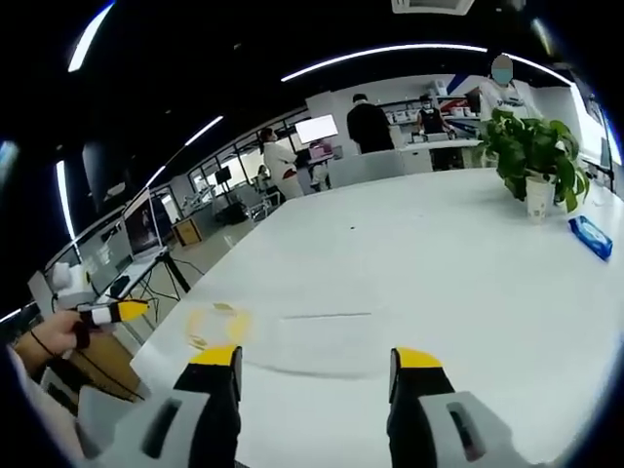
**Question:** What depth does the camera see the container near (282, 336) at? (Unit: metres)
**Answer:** 0.31m.

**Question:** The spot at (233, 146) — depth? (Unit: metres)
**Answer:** 4.77m.

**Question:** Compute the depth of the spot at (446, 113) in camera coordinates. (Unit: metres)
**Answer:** 2.89m.

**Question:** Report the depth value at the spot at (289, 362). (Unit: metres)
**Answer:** 0.26m.

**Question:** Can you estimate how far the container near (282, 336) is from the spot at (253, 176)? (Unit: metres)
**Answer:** 5.37m.

